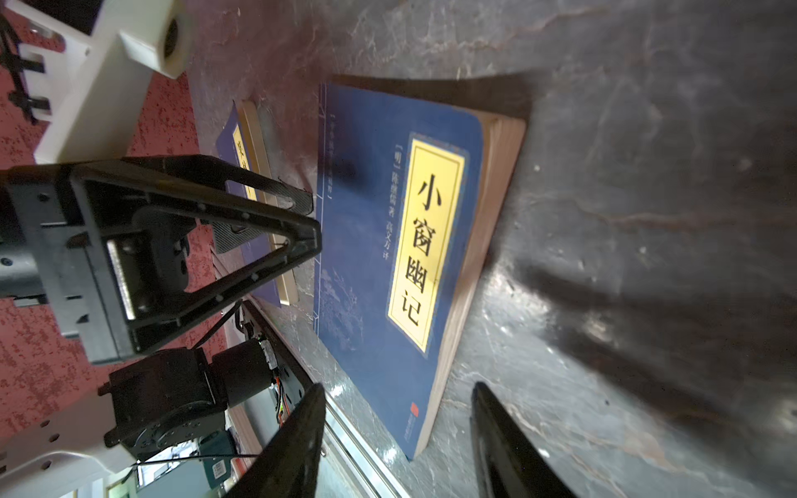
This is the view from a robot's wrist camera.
Longest visible extent of the yellow label located at x=436, y=164, in mm?
89 millimeters.
